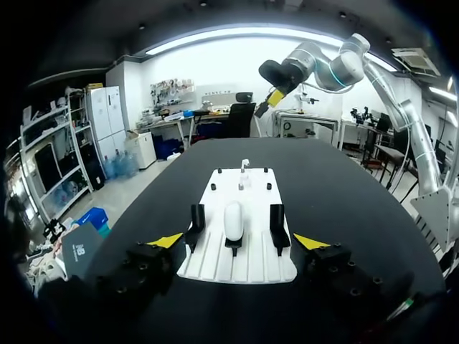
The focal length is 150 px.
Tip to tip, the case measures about 4.9 cm.
